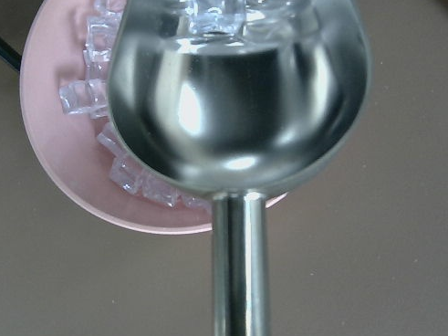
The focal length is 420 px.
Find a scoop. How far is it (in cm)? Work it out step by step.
Pixel: (234, 117)
Opposite edges: (109, 101), (321, 167)
Apparent span = √((321 − 109)² + (167 − 101)²) = 222 px
Actual span ≈ 6.7 cm
Depth = focal length × actual span ÷ apparent span = 420 × 6.7 ÷ 222 = 12.7 cm
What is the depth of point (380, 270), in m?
0.28
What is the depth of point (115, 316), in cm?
30.2
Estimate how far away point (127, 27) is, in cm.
13.3
